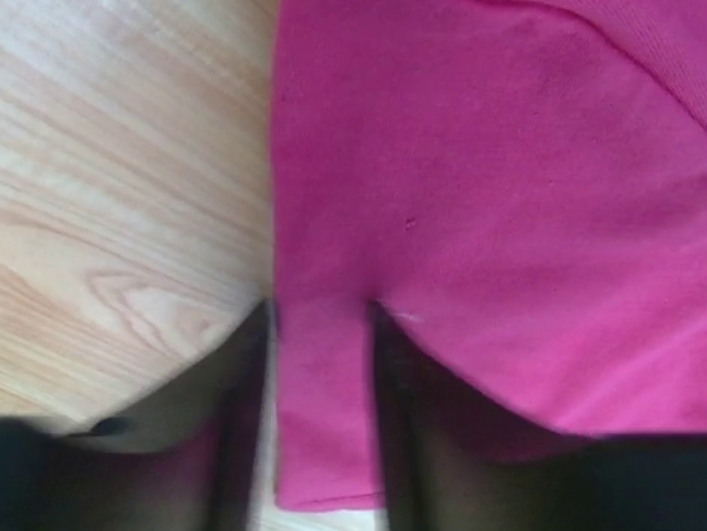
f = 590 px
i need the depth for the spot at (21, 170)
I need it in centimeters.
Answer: 11.4
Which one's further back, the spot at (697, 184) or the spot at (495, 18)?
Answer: spot at (697, 184)
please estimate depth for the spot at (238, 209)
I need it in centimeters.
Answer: 12.7
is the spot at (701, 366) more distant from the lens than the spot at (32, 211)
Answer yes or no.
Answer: Yes
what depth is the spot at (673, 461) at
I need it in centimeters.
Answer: 3.4
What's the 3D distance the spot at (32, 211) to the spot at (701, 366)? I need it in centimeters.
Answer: 19.1
